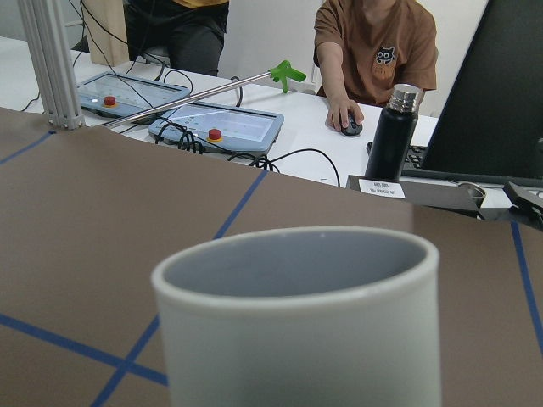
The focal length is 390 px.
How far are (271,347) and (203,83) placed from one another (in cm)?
130.4

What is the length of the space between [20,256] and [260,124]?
66.1cm

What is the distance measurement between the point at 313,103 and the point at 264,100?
15.5 cm

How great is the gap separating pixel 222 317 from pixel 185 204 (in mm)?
498

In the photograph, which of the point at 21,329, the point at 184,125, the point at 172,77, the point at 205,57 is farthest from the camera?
the point at 205,57

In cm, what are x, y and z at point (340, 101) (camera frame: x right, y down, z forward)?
(19.4, -28.7, 111.6)

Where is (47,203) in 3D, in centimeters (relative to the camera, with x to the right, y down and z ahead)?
(-32.2, 0.1, 56.1)

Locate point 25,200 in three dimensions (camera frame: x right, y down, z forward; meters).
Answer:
(-0.353, -0.002, 0.561)

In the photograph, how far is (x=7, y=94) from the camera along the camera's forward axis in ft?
3.65

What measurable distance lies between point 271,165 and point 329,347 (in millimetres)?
682

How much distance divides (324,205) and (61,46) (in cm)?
50.8

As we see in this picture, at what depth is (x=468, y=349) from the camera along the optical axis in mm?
415

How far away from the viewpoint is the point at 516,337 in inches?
17.07

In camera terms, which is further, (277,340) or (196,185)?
(196,185)

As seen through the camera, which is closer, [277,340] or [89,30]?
[277,340]

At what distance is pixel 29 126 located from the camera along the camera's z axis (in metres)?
0.74

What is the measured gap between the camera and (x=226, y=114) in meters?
1.04

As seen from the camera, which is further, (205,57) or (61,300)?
(205,57)

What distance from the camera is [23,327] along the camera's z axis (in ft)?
1.29

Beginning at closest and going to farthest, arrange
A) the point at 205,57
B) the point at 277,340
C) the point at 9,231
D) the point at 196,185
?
the point at 277,340, the point at 9,231, the point at 196,185, the point at 205,57

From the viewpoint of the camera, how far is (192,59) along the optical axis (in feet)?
5.00

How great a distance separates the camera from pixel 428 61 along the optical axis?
54.46 inches

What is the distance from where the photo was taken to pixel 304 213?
59.0 centimetres
